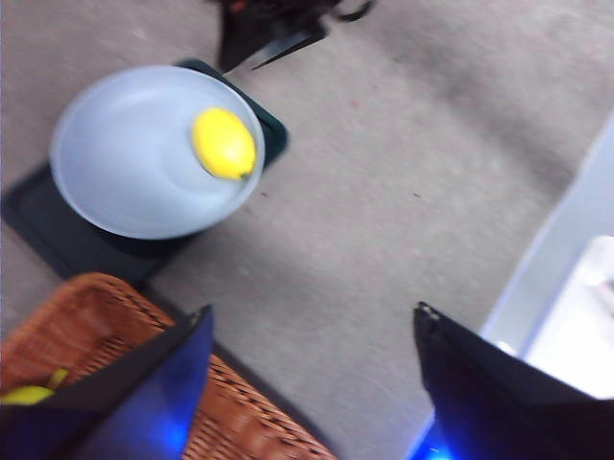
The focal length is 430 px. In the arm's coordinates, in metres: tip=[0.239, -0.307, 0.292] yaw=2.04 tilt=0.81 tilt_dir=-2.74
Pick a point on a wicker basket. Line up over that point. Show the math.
Wicker basket: at (87, 317)
Where the gripper would land: (293, 400)
Gap right in the picture ~ -0.174 m
Gap up in the picture ~ 0.064 m
Picture right, in the arm's axes = (cos(yaw), sin(yaw)) = (cos(2.04), sin(2.04)) = (-0.452, 0.892)
Picture up, in the arm's axes = (-sin(yaw), cos(yaw)) = (-0.892, -0.452)
Move = gap right * picture right + gap up * picture up = -0.174 * (-0.452, 0.892) + 0.064 * (-0.892, -0.452) = (0.022, -0.184) m
Target = tip + move = (0.239, -0.307) + (0.022, -0.184) = (0.261, -0.491) m
Length of the move = sqrt(0.022**2 + (-0.184)**2) = 0.185 m
Lined up to begin with (within 0.02 m)? 0.185 >= 0.02, so no
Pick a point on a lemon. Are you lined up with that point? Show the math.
Lemon: at (223, 143)
Where the gripper would land: (293, 400)
Gap right in the picture ~ -0.072 m
Gap up in the picture ~ 0.228 m
Picture right, in the arm's axes = (cos(yaw), sin(yaw)) = (cos(2.04), sin(2.04)) = (-0.452, 0.892)
Picture up, in the arm's axes = (-sin(yaw), cos(yaw)) = (-0.892, -0.452)
Move = gap right * picture right + gap up * picture up = -0.072 * (-0.452, 0.892) + 0.228 * (-0.892, -0.452) = (-0.171, -0.167) m
Target = tip + move = (0.239, -0.307) + (-0.171, -0.167) = (0.068, -0.474) m
Length of the move = sqrt((-0.171)**2 + (-0.167)**2) = 0.239 m
Lined up (within 0.02 m)? 0.239 >= 0.02, so no
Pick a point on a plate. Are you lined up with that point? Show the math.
Plate: at (126, 163)
Where the gripper would land: (293, 400)
Gap right in the picture ~ -0.178 m
Gap up in the picture ~ 0.233 m
Picture right, in the arm's axes = (cos(yaw), sin(yaw)) = (cos(2.04), sin(2.04)) = (-0.452, 0.892)
Picture up, in the arm's axes = (-sin(yaw), cos(yaw)) = (-0.892, -0.452)
Move = gap right * picture right + gap up * picture up = -0.178 * (-0.452, 0.892) + 0.233 * (-0.892, -0.452) = (-0.127, -0.264) m
Target = tip + move = (0.239, -0.307) + (-0.127, -0.264) = (0.112, -0.571) m
Length of the move = sqrt((-0.127)**2 + (-0.264)**2) = 0.293 m
Lined up (within 0.02 m)? 0.293 >= 0.02, so no
